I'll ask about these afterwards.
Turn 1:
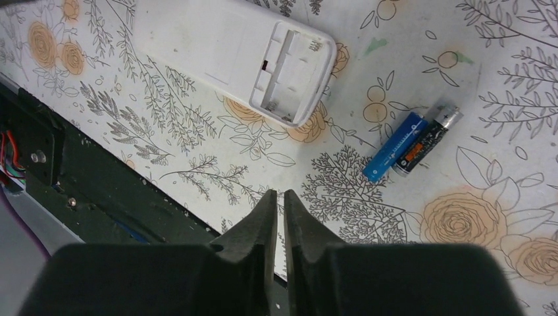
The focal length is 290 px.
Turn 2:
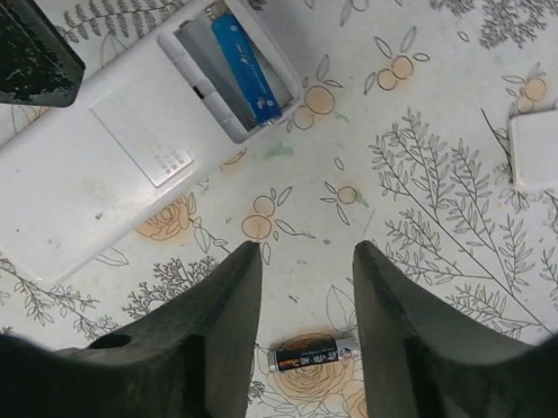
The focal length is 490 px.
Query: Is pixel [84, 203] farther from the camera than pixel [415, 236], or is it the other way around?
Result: pixel [415, 236]
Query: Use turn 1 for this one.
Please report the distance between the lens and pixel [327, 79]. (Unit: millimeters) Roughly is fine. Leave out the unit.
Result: 162
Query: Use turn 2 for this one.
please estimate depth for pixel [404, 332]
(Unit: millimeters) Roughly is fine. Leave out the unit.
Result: 79
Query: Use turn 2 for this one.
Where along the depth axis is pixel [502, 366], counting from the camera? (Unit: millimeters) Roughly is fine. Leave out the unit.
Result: 41
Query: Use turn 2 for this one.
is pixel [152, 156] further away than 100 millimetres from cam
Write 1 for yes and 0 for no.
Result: 1
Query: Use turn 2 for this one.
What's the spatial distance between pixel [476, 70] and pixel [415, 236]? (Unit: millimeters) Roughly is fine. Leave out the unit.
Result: 77
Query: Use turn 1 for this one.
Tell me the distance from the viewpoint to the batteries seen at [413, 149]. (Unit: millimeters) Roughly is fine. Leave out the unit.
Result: 146
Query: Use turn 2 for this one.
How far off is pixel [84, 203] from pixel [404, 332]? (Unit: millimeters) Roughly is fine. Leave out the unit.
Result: 147
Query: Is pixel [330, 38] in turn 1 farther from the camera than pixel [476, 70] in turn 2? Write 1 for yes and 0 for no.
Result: 0
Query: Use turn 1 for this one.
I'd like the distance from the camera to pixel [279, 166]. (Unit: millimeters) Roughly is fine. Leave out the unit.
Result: 191
